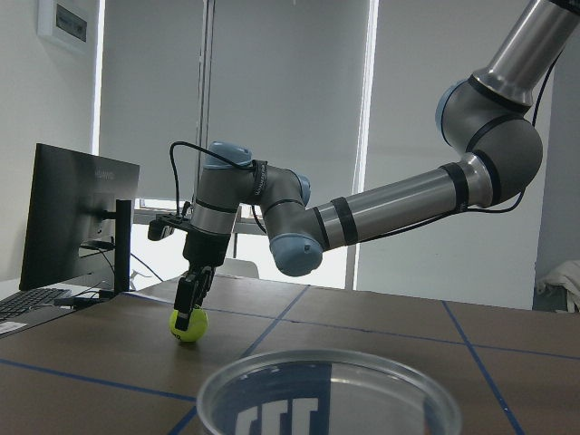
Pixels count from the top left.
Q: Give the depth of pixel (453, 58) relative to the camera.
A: Roughly 2407 millimetres.
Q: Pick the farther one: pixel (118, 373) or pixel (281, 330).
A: Pixel (281, 330), by depth.
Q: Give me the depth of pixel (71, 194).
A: It's 1005 millimetres away.
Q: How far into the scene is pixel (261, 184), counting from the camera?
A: It's roughly 674 millimetres from the lens.
